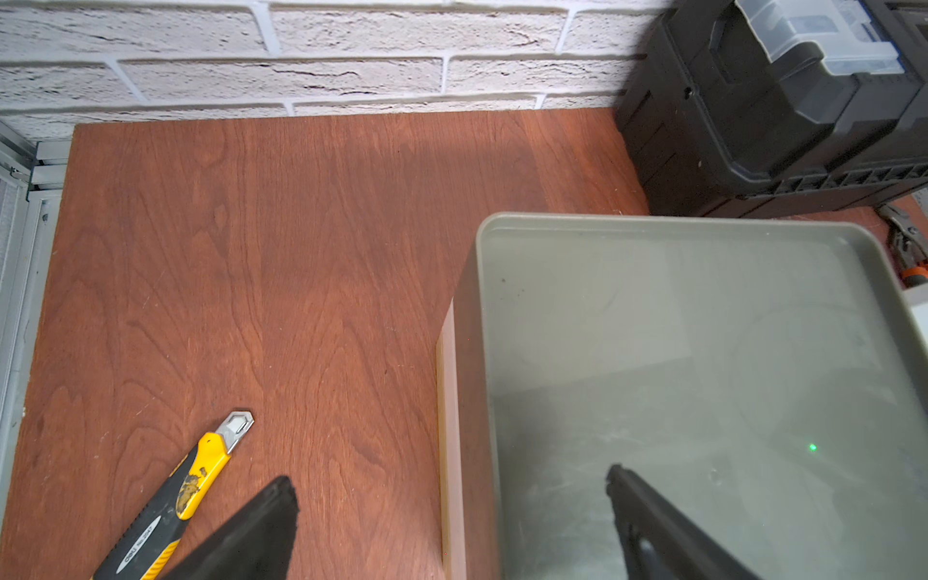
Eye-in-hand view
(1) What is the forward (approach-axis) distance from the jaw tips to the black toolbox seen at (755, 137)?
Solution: about 25.8 centimeters
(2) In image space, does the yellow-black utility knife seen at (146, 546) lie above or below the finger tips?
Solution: below
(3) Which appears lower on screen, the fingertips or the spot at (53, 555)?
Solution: the spot at (53, 555)
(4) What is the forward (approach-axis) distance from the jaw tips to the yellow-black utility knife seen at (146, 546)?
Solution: about 7.7 centimeters
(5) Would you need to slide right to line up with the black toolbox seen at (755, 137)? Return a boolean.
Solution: true
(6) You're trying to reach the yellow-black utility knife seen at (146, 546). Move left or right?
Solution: left
